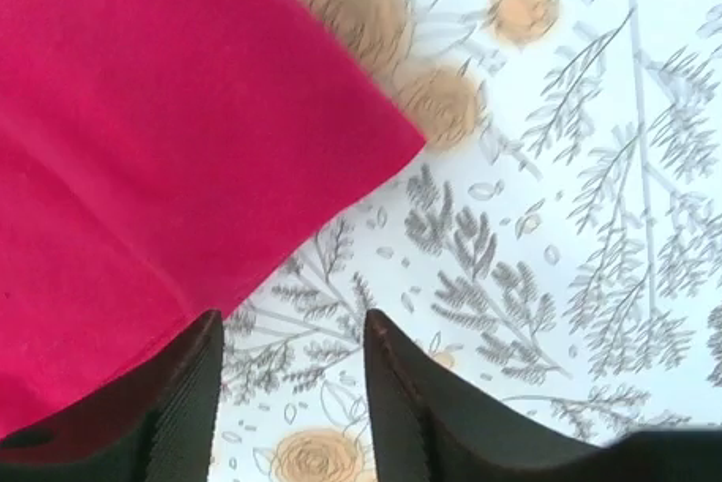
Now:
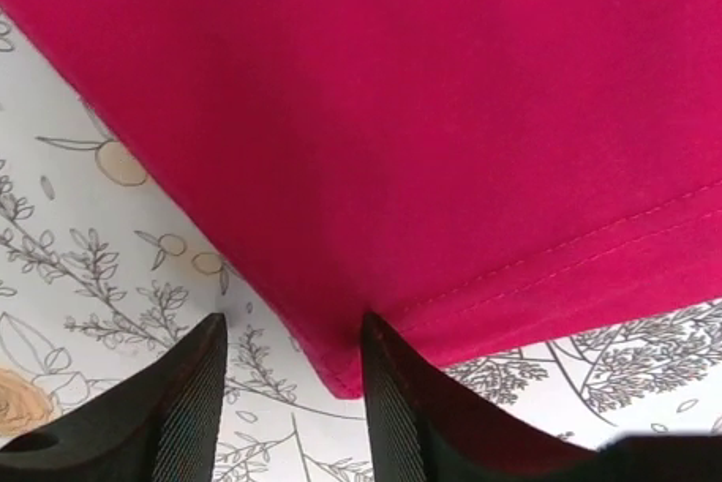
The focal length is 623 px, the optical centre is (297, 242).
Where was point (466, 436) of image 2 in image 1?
on the gripper
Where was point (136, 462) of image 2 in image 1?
on the gripper
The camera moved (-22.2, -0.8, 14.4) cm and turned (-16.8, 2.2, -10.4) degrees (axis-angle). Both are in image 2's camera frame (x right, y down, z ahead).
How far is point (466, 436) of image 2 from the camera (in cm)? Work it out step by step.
Match in image 1: it moves with the camera, so can't triangulate
Depth ≈ 7.5 cm
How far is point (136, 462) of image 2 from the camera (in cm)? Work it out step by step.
Match in image 1: it moves with the camera, so can't triangulate
Depth ≈ 6.7 cm
